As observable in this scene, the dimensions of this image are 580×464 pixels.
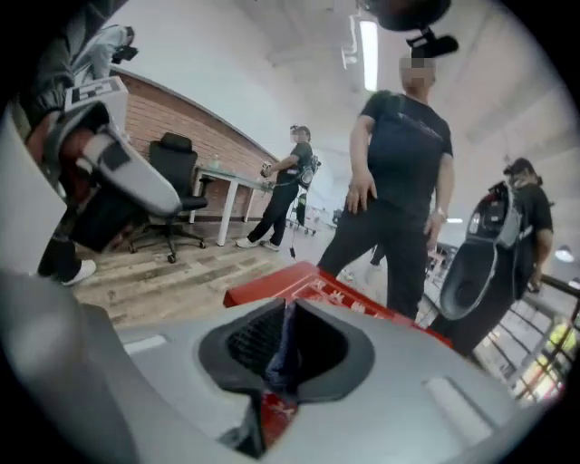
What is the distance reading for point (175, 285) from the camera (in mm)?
679

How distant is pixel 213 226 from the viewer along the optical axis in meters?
1.873

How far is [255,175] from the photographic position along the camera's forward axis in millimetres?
2498

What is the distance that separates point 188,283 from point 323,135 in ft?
12.461

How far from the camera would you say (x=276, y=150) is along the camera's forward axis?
103.67 inches

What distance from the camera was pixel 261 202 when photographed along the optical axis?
118.24 inches

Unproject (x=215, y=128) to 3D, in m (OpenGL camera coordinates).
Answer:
(-1.027, 1.386, -1.449)

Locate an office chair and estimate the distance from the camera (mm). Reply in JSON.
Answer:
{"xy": [176, 165], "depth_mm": 1049}

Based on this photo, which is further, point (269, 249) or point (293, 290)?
point (269, 249)

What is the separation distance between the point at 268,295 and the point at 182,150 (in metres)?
1.672

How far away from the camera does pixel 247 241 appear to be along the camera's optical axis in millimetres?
1619

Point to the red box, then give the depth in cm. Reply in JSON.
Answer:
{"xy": [313, 291], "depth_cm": 21.7}

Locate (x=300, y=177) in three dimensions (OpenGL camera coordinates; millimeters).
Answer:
(97, 591, -1440)

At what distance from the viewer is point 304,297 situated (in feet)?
0.649

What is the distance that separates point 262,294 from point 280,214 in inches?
57.48

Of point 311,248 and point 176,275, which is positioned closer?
point 176,275

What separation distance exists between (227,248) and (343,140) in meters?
3.326

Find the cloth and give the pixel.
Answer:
[283,349]

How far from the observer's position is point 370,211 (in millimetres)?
483

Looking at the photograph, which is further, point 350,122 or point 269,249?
point 350,122
